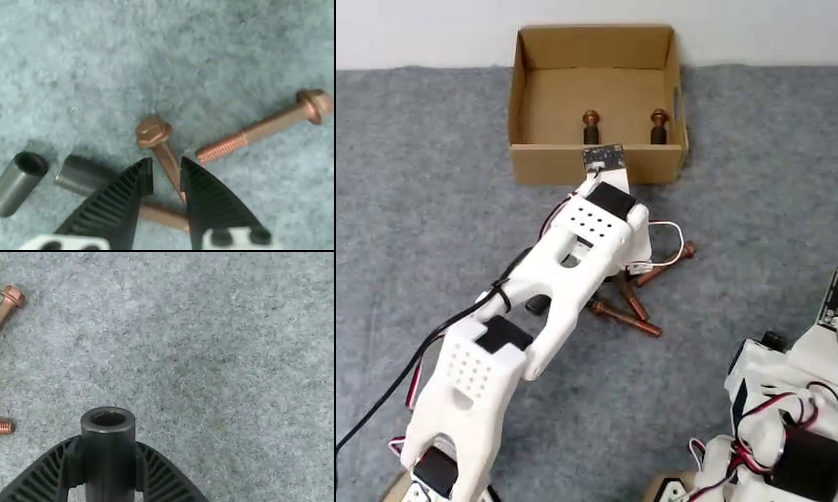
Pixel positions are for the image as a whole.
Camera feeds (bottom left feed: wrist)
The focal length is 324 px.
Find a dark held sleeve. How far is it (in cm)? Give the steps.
Location: (108, 474)
Opposite edges: (66, 461), (135, 461)
Span in the image = 135 − 66 = 69 px
Real span ≈ 2.6 cm
Depth = focal length × real span / span in the image = 324 × 2.6 / 69 = 12.2 cm
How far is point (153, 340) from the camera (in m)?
0.25
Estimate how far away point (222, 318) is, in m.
0.25
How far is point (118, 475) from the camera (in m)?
0.12
